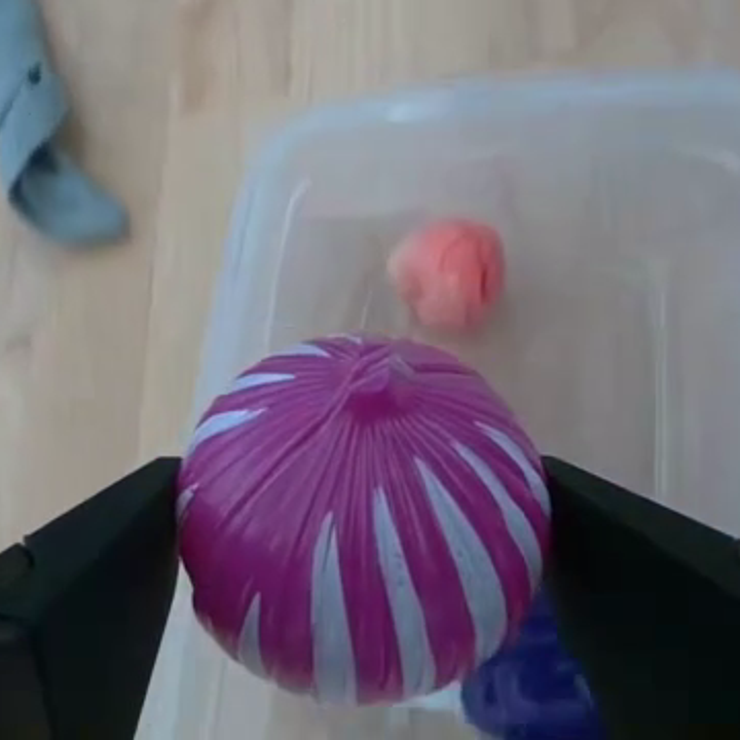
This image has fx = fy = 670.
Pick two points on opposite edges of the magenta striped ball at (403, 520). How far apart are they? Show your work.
Actual size ≈ 4.9 cm
Endpoints: (179, 520), (547, 520)
Size in pixels = 547 − 179 = 368 px
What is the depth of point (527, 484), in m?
0.086
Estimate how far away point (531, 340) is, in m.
0.179
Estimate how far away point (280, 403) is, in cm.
9.1
